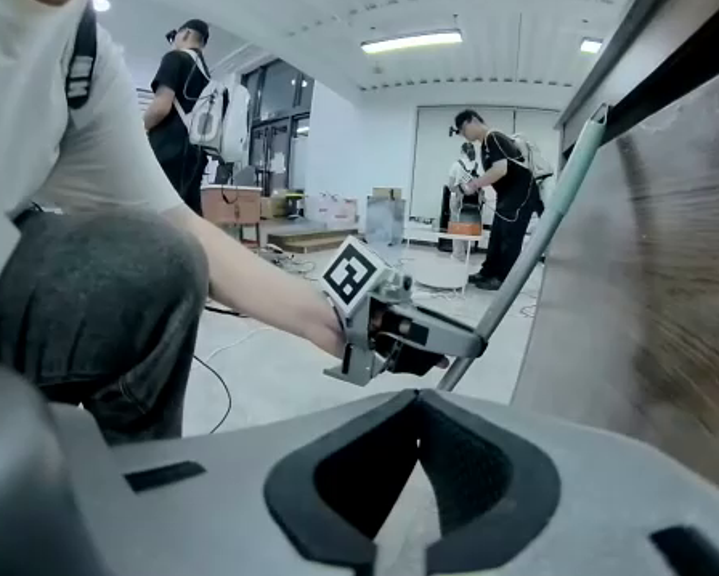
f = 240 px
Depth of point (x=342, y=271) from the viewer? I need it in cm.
Maybe 26.9 cm.
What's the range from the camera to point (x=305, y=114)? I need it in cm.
It's about 531.1 cm away.
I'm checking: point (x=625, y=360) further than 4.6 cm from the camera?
yes
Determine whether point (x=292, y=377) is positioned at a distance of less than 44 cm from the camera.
no
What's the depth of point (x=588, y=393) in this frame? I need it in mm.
147 mm, roughly.
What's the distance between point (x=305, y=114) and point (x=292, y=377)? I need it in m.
Roughly 6.500 m in a straight line.
